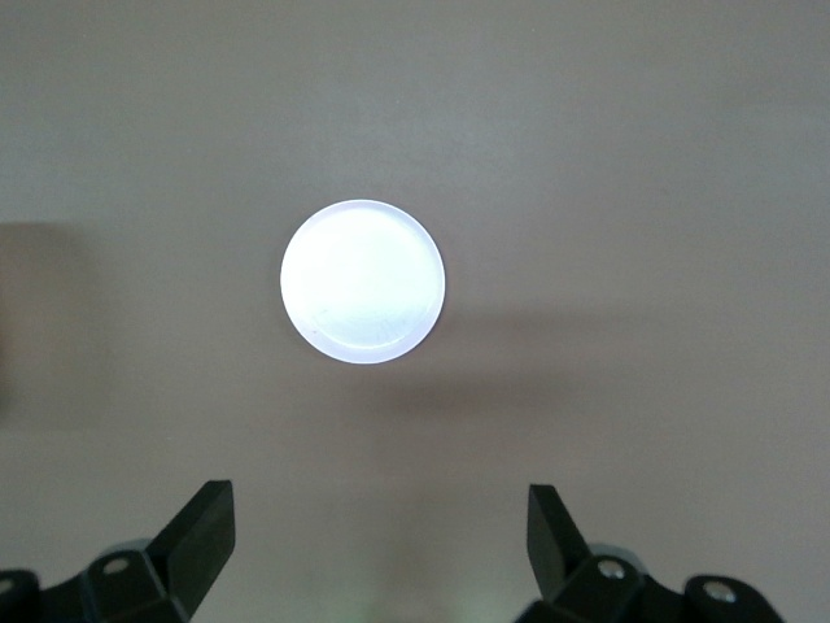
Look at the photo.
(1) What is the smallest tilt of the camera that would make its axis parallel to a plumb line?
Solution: 10 deg
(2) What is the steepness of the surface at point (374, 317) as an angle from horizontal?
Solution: 3 deg
